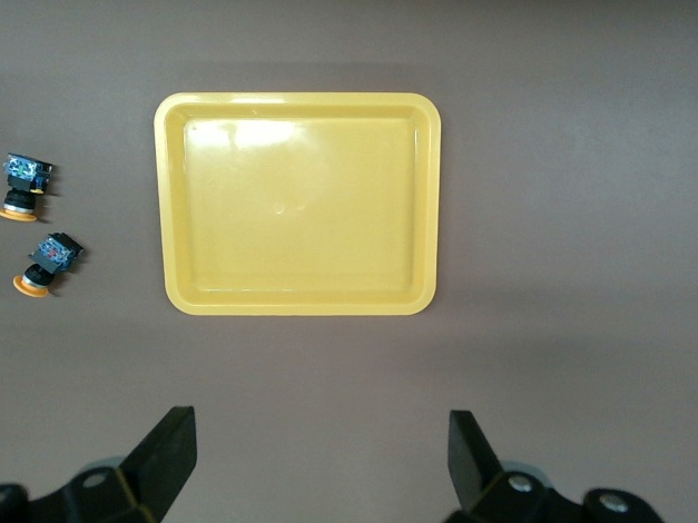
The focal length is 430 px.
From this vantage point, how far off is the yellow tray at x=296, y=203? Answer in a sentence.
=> That's 539 millimeters.
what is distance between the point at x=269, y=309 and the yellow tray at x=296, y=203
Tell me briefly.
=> Around 137 millimeters.
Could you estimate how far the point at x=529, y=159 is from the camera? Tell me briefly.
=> Somewhere near 528 millimeters.
